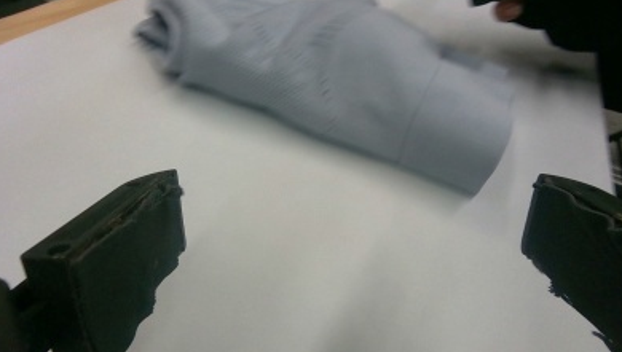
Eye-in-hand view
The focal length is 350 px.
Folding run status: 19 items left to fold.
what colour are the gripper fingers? Black or very dark
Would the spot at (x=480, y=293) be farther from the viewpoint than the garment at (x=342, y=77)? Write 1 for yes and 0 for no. 0
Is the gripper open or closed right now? The gripper is open, with its two jaws spread apart.
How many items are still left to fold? 19 items
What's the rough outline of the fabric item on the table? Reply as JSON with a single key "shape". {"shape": "elongated"}
